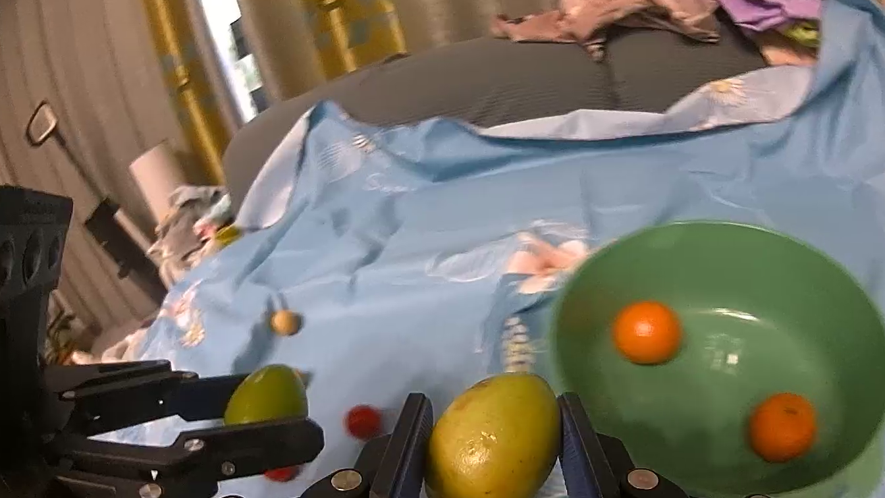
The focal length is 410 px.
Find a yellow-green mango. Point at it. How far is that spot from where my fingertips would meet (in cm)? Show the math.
Where the fingertips would meet: at (497, 411), depth ≈ 12.9 cm
Yellow-green mango: at (492, 449), depth ≈ 9.3 cm
Ahead = object depth - fingertip depth = 9.3 - 12.9 = -3.6 cm
Right of the fingertips ≈ -0.1 cm
Down from the fingertips ≈ 0.0 cm
Straight-line distance = √(ahead² + right² + down²) = √((-3.6)² + (-0.1)² + 0.0²) = 3.6 cm
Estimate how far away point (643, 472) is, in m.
0.079
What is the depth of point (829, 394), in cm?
19.2
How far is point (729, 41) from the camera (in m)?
0.471
